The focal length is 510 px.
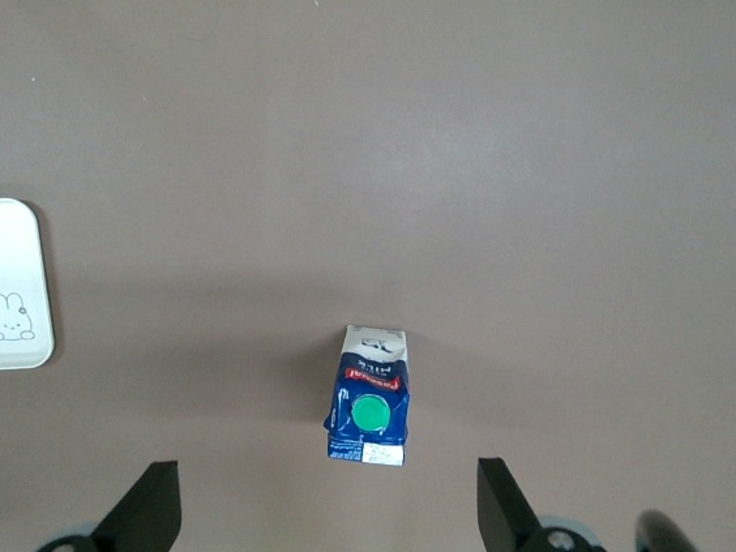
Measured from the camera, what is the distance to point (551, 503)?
2.264ft

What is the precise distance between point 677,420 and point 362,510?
444mm

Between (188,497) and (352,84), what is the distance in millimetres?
593

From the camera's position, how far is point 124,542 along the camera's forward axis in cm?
11.3

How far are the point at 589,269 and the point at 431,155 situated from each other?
24.8cm

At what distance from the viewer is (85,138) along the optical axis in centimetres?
62.4

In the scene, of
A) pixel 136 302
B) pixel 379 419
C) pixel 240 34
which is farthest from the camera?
pixel 136 302

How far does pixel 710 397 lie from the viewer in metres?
0.67

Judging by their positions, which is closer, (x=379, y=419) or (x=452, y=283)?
(x=379, y=419)

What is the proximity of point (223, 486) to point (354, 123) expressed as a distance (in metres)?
0.52

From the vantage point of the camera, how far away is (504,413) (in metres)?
0.67

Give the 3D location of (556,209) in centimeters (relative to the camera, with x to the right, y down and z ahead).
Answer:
(23.6, -8.3, 63.6)

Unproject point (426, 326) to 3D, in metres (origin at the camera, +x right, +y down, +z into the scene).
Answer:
(0.075, 0.066, 0.657)

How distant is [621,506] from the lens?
691mm

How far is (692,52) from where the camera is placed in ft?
2.00

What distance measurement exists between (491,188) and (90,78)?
512 mm

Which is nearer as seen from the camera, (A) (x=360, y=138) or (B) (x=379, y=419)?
(B) (x=379, y=419)

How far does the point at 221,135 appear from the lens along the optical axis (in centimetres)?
62.4

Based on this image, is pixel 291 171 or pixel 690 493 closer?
pixel 291 171

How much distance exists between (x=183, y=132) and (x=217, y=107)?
52mm

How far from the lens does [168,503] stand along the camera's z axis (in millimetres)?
141

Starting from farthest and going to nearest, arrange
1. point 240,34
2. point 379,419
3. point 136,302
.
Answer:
point 136,302 > point 240,34 > point 379,419

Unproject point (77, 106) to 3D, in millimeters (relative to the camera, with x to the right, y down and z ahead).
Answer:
(-360, -210, 619)
